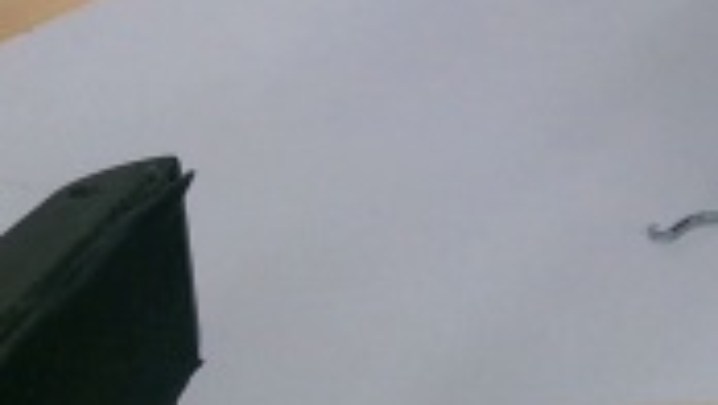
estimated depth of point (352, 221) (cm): 33.1
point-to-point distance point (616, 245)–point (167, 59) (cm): 21.7
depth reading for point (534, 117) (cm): 36.0
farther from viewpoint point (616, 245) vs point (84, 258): point (616, 245)
